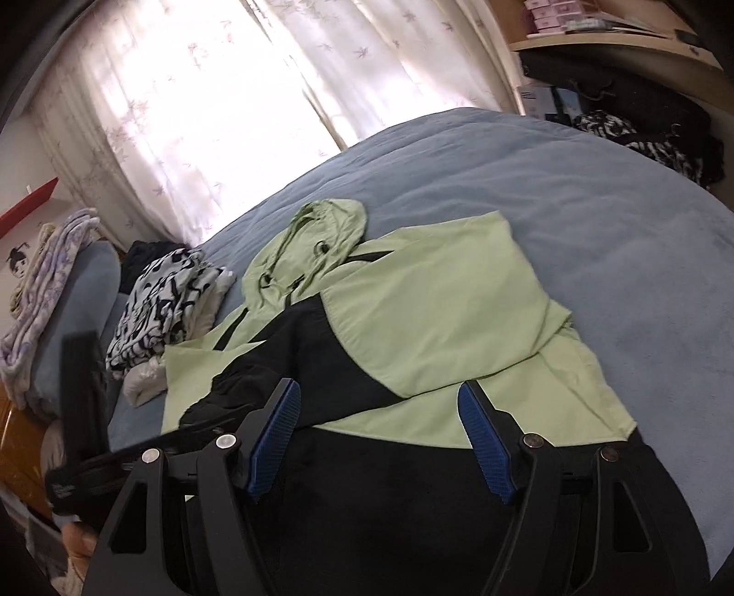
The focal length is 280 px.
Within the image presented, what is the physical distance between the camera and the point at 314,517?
0.177m

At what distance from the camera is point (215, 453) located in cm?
6.4

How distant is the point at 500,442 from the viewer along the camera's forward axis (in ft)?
0.236

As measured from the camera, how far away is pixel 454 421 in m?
0.195

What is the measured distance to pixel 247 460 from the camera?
0.214 ft

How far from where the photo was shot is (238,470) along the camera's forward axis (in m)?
0.063

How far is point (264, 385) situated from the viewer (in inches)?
12.08

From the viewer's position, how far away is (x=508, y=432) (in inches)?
2.97

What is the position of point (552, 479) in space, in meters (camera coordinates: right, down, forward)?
(0.046, 0.044, 0.051)

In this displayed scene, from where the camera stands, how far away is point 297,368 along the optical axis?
0.312 metres
